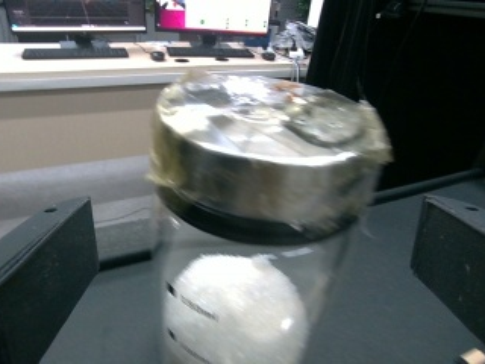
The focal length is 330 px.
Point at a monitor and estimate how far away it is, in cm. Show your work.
Position in the image: (209, 18)
Endpoints: (155, 23), (267, 23)
Size in the image = 267 − 155 = 112 px
Actual size ≈ 61.8 cm
Distance from the camera = focal length × actual size / size in the image = 330 × 61.8 / 112 = 182.1 cm
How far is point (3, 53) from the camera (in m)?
1.494
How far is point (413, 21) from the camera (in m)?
1.075
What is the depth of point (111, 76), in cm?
137.1
